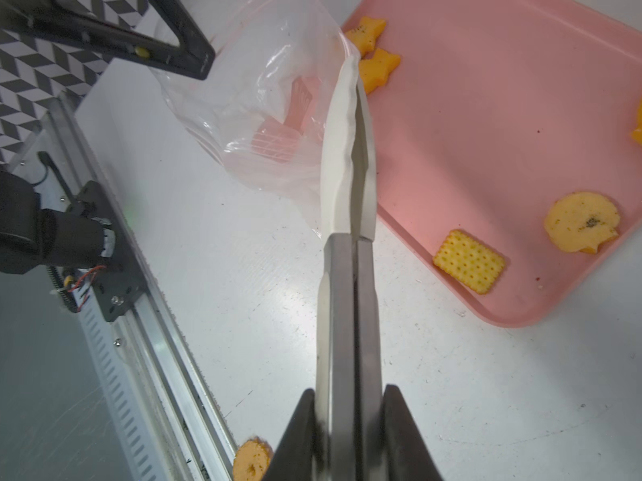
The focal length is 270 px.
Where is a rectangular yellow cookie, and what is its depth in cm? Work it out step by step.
Location: (466, 259)
Opposite edges: (457, 279), (481, 243)
Apparent size = √((481 − 457)² + (279 − 243)²) = 43 px
Physical size ≈ 3.2 cm
Distance = focal length × physical size / apparent size = 270 × 3.2 / 43 = 20.1 cm
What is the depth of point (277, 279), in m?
0.276
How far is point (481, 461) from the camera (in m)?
0.197
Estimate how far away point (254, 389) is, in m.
0.264
